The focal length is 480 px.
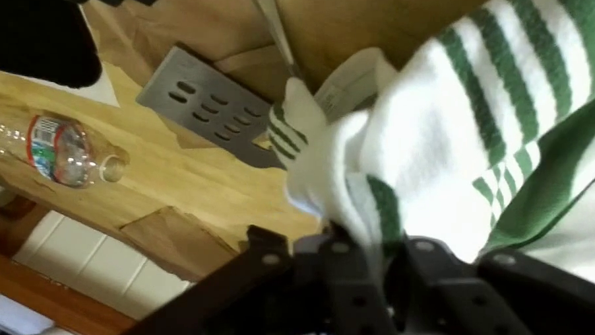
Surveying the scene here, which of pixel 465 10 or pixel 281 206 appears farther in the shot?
pixel 281 206

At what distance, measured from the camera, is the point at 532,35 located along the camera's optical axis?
148mm

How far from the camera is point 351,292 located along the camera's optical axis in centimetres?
10.1

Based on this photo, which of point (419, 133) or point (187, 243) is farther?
point (187, 243)

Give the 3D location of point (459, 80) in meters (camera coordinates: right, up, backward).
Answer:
(0.048, 0.026, -0.149)

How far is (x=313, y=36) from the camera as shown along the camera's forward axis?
0.30 m

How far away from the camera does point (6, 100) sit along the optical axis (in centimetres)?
50.7

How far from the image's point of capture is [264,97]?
0.35m

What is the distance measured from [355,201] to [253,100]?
0.720 ft

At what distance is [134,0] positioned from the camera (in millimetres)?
322

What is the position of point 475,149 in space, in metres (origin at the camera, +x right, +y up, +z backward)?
(0.053, 0.005, -0.150)

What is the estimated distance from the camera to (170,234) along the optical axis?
24.19 inches

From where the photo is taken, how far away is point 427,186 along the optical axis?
14.8cm

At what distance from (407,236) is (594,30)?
0.265 ft

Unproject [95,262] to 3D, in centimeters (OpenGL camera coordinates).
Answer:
(-30.2, -14.2, -70.4)

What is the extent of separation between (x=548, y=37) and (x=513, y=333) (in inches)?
3.73

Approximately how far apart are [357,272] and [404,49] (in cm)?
19.6

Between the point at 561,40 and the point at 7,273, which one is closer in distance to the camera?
the point at 561,40

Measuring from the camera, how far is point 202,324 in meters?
0.09

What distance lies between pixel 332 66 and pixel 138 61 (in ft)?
0.52

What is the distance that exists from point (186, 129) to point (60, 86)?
13.6 cm

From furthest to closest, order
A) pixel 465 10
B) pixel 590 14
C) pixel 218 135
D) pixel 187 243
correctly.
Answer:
pixel 187 243 → pixel 218 135 → pixel 465 10 → pixel 590 14

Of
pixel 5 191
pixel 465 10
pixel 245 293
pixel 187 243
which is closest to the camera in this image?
pixel 245 293
